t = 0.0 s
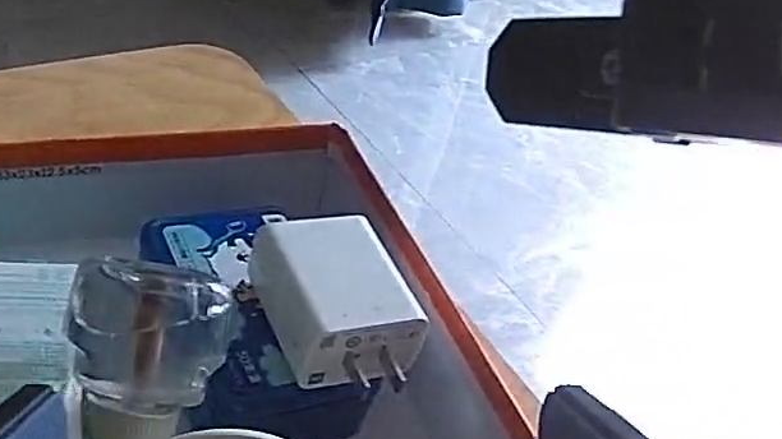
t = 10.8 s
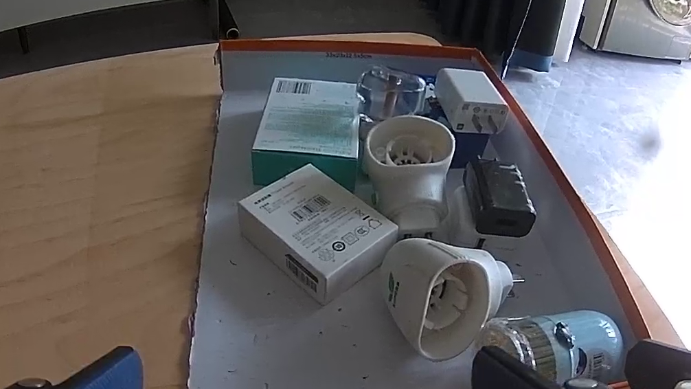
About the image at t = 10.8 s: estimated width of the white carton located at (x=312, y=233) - 3.1 inches
